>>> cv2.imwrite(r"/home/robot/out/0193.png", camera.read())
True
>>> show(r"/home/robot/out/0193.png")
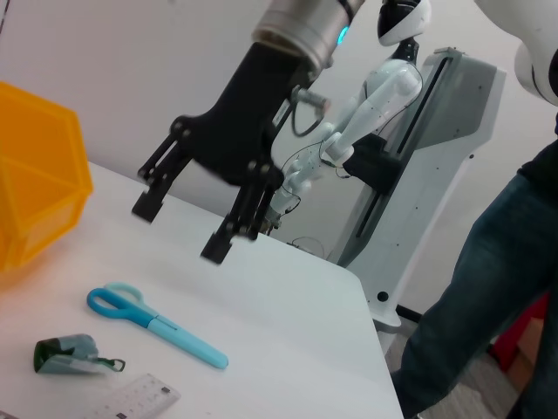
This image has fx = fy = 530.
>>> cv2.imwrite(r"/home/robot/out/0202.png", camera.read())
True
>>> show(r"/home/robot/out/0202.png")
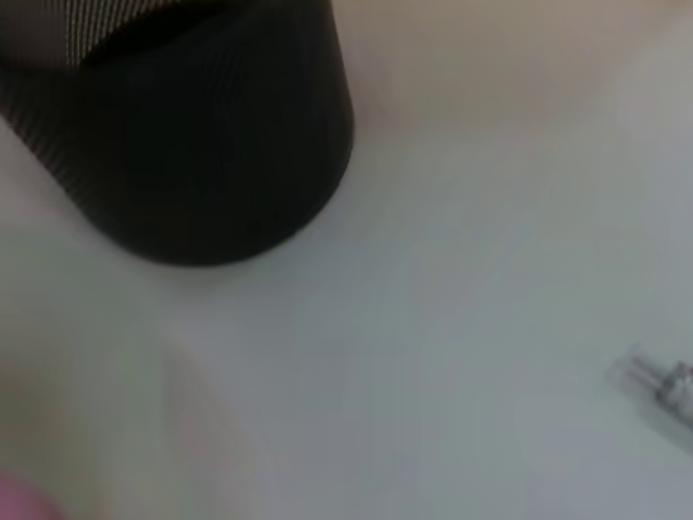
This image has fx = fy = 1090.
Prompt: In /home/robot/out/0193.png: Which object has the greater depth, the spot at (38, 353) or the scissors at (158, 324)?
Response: scissors at (158, 324)

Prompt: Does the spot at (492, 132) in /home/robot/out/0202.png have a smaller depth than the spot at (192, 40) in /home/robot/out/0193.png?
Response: Yes.

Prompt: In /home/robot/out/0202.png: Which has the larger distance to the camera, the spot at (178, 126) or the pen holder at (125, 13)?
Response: pen holder at (125, 13)

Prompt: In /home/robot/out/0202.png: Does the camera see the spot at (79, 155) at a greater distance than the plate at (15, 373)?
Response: No.

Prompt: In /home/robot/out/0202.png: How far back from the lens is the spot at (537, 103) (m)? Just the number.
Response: 0.30

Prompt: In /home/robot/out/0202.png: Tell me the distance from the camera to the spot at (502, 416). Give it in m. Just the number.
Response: 0.27

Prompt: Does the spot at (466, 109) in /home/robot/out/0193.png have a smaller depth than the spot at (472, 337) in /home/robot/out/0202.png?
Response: No.

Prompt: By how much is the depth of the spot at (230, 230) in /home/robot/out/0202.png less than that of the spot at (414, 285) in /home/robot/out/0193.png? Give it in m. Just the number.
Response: 2.56

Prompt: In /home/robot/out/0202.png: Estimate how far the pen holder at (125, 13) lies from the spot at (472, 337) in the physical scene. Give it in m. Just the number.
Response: 0.13

